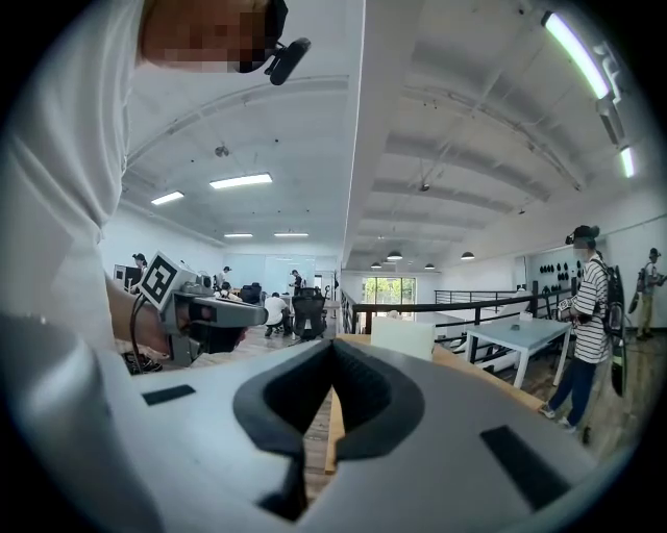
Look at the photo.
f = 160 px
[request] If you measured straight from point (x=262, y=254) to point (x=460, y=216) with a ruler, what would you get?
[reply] 7.72 m.
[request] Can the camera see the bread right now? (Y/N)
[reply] N.
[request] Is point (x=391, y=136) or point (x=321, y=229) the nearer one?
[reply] Point (x=391, y=136).
